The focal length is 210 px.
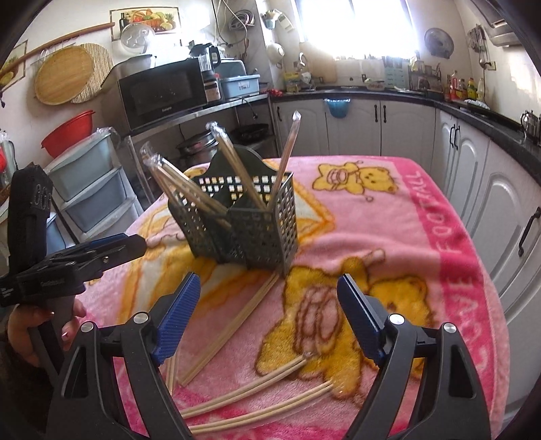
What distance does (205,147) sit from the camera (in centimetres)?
103.7

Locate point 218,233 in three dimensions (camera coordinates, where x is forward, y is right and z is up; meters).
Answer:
(0.287, -0.070, -0.015)

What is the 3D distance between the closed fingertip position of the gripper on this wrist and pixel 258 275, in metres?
0.165

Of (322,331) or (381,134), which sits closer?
(322,331)

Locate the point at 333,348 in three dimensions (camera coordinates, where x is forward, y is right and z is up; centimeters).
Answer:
(18.5, 6.9, -13.4)

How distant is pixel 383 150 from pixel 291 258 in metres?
1.372

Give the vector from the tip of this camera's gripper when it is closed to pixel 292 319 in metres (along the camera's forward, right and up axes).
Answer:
(0.096, 0.028, -0.077)

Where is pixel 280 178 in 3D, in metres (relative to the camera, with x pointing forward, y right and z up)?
(0.213, 0.013, 0.046)

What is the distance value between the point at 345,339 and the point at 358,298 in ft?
0.459

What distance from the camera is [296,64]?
1.364m

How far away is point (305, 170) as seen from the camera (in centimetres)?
55.1

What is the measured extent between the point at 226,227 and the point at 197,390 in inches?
8.34

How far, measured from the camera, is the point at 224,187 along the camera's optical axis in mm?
312

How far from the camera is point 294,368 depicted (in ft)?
0.562

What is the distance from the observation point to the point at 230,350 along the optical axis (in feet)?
0.666

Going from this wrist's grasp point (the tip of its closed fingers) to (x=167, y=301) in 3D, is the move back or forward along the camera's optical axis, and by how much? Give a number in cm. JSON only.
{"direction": "back", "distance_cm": 4.1}

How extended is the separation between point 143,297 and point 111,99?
94.5 cm

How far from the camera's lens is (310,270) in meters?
0.277

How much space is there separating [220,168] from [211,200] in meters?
0.065

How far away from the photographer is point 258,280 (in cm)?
28.2

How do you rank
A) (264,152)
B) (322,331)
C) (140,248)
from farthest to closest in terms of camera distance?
(264,152), (322,331), (140,248)

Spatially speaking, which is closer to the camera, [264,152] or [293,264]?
[293,264]

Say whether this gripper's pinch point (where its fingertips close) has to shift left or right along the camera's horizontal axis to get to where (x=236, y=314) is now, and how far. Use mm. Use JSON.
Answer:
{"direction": "left", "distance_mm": 42}

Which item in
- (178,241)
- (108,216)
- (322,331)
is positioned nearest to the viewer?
(322,331)

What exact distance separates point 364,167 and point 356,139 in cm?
100.3

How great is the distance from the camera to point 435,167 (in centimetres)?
102.7

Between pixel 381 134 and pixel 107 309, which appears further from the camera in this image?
pixel 381 134
